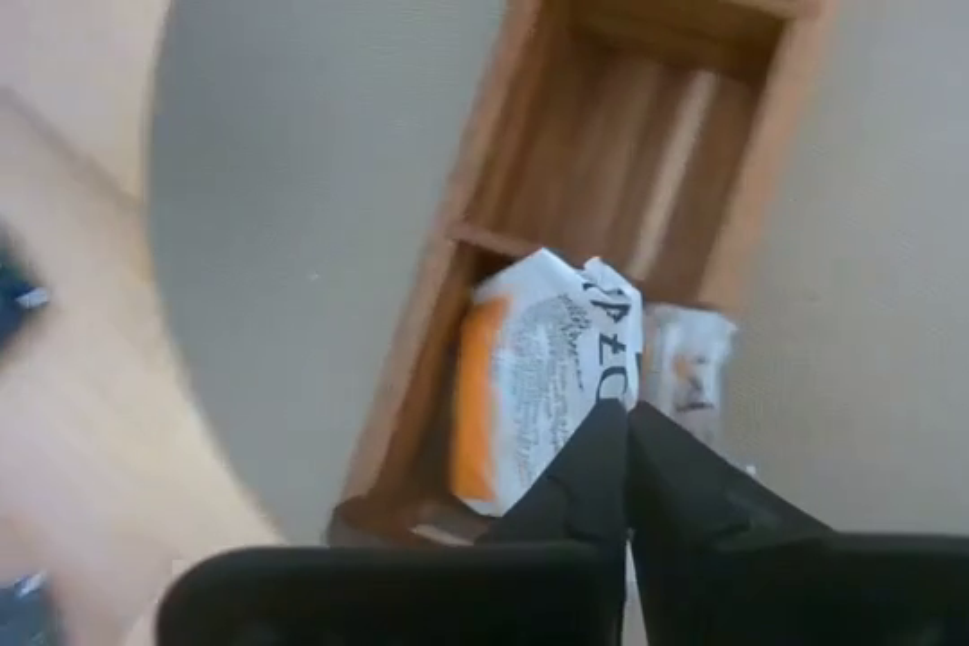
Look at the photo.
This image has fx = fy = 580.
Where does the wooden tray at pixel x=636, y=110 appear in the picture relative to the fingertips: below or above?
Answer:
Above
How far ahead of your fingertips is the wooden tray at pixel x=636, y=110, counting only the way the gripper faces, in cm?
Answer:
10 centimetres
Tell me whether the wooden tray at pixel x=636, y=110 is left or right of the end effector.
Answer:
Right
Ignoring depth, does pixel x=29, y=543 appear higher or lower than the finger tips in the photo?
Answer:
Lower
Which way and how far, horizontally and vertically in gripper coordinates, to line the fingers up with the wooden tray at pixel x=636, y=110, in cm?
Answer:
1 centimetre to the right, 5 centimetres up
